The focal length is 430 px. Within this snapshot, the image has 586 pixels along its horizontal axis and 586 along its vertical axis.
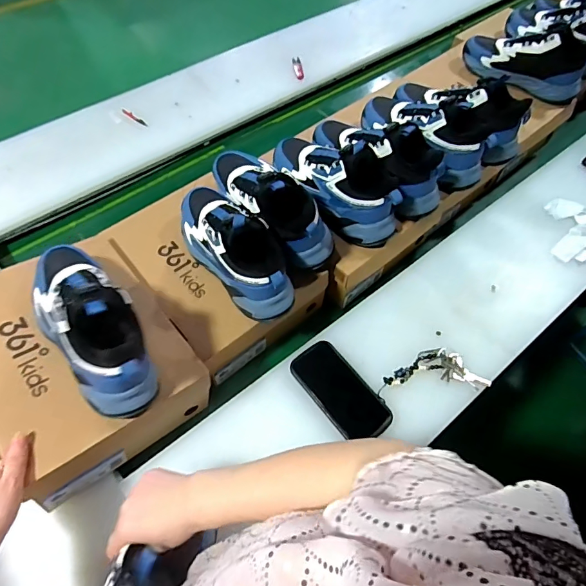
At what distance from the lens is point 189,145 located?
39.68 inches

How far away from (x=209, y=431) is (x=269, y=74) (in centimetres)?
90.0

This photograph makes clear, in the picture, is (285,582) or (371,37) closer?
(285,582)

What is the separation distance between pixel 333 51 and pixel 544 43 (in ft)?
1.728

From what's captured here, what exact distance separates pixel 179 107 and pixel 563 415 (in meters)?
1.550

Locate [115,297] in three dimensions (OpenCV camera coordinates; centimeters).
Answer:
(-20.1, 0.5, 48.7)

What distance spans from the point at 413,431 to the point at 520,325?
0.971 ft

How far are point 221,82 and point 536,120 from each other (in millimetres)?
734

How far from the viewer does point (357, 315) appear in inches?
28.92

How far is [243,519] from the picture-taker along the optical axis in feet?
1.369

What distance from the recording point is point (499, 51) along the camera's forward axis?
0.947 m

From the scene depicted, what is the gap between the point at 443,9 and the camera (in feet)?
4.216

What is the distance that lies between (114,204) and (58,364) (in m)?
0.466

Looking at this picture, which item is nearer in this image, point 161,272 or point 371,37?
point 161,272

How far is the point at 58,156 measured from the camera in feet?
2.995

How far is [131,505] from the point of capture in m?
0.453

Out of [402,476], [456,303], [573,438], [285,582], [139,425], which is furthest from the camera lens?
[573,438]

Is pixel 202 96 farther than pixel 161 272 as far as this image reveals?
Yes

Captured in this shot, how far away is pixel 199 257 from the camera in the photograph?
0.686 metres

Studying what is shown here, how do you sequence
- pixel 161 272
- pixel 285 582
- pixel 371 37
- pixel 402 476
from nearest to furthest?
pixel 285 582 < pixel 402 476 < pixel 161 272 < pixel 371 37

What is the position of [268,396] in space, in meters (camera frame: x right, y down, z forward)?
(-0.038, 0.162, 0.668)

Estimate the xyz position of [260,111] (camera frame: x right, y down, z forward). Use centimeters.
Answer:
(-8.1, -45.2, 106.6)

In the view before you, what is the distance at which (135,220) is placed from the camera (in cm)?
75.4
